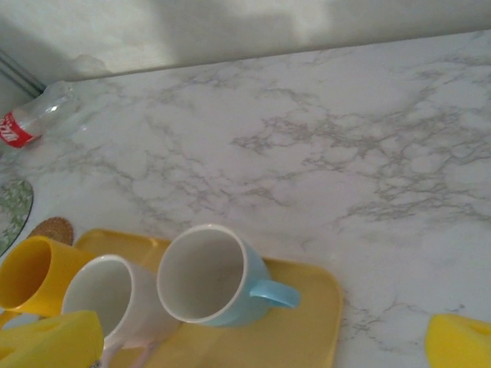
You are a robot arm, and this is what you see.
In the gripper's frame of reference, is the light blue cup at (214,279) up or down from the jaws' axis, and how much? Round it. 6 in down
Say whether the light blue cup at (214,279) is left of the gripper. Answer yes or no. yes
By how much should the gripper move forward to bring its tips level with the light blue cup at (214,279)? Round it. 8 in
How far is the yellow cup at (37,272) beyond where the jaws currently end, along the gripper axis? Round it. 10 in
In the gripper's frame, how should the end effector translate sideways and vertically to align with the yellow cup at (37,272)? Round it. 11 in left; 6 in down
